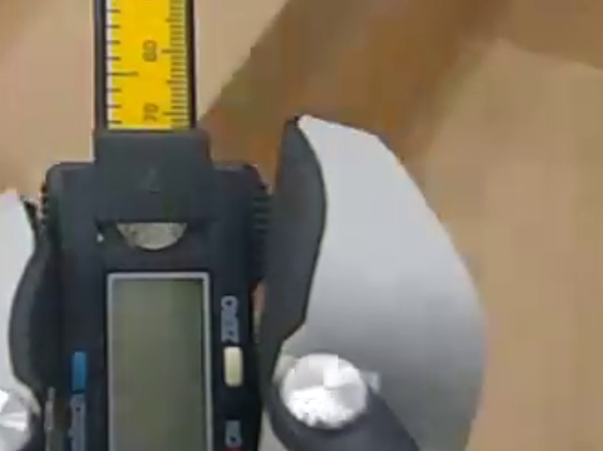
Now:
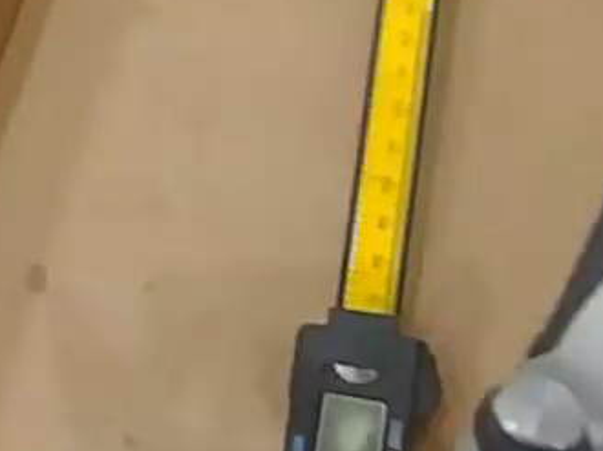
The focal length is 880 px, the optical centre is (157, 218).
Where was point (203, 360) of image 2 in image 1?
out of view
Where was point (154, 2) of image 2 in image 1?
[497, 207]
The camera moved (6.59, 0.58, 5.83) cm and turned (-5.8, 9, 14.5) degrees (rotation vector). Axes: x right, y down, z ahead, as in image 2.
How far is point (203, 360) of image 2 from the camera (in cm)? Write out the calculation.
Match in image 1: out of view, so can't triangulate
Estimated depth ≈ 23.9 cm
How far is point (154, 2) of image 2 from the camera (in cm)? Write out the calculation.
Match in image 1: (497, 207)
Lens distortion: small
With the camera's turn undone = (497, 207) rotated by (5.8, -9, -14.5) degrees = (326, 56)
Disparity in x = 326 - 154 = 172 px
Pixels from centre = 326 - 157 = 169 px
Depth = (focal length · move right - pixels from centre · move ahead) / disparity = (880 · 6.59 - 169 · 5.83) / 172 = (5799.2 - 985.27) / 172 = 4813.93 / 172 = 28.0 cm
